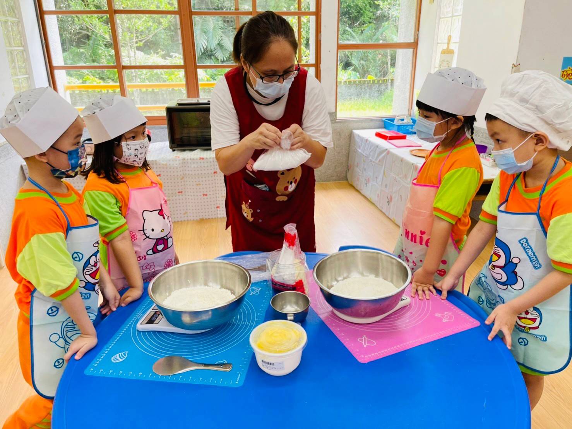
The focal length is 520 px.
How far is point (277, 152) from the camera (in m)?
1.540
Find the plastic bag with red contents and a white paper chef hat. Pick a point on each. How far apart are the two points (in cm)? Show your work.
Plastic bag with red contents: pixel (290, 265), depth ≈ 140.4 cm
White paper chef hat: pixel (111, 117), depth ≈ 153.0 cm
Offset in the image plane ≈ 67.5 cm
Depth offset = 153.0 - 140.4 = 12.6 cm
Total distance = √(offset in the image plane² + depth offset²) = √(67.5² + 12.6²) = 68.7 cm
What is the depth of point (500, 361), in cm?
121.9
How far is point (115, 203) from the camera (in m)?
1.561
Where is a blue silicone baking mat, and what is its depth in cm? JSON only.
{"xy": [190, 346], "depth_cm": 127.1}
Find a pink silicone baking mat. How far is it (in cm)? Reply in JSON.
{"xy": [394, 326], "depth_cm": 132.6}
